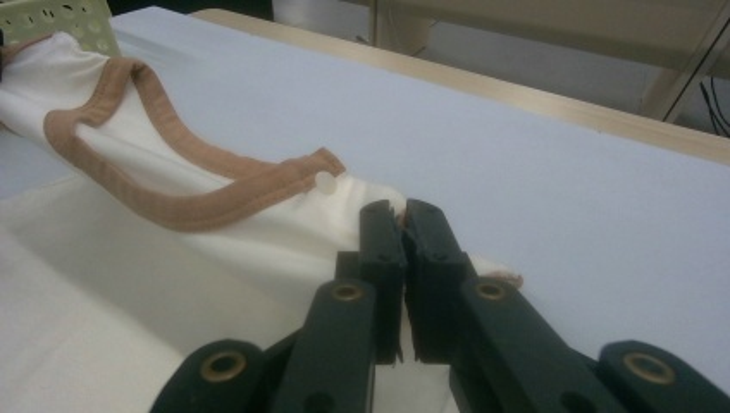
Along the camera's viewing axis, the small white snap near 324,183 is 13.0 centimetres out.
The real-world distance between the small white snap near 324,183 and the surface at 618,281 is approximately 17.3 centimetres.
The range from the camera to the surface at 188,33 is 46.0 centimetres.
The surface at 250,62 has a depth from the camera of 40.0 centimetres.
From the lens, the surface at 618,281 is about 20.0 centimetres away.
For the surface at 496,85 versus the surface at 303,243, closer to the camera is the surface at 303,243.
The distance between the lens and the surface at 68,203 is 23.6 centimetres.
